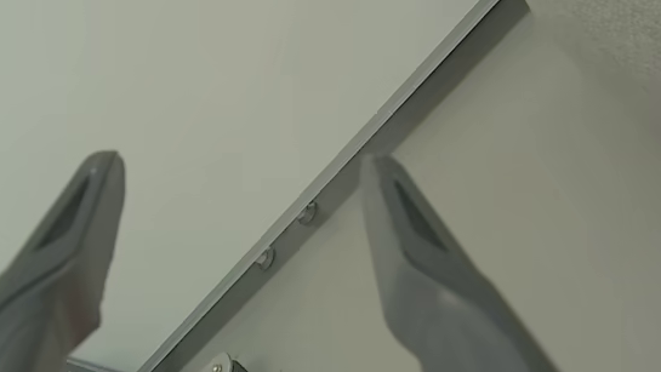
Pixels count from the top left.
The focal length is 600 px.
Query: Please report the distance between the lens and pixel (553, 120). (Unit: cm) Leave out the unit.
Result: 66.6
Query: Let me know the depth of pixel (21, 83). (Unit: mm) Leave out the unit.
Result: 597
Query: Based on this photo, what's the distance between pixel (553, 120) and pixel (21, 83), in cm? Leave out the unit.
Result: 57.2
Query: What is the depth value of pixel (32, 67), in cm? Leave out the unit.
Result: 59.0
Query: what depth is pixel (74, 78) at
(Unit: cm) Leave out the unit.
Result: 61.3
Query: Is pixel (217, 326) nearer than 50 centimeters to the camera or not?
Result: no
